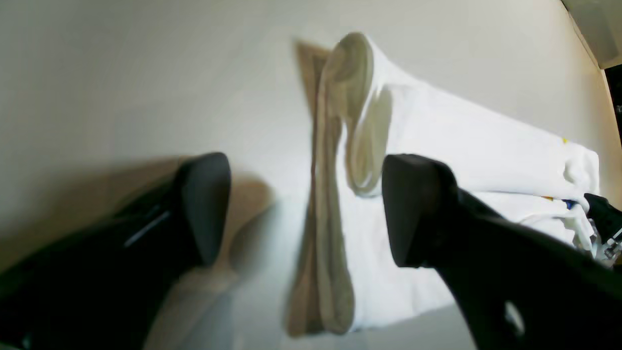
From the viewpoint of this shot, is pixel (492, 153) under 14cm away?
No

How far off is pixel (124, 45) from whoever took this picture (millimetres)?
That's 116mm.

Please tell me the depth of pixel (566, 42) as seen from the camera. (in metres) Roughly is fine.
0.46m or so.

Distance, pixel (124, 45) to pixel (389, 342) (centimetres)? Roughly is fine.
21cm

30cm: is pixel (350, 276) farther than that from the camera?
No

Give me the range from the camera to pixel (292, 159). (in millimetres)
152mm from the camera.

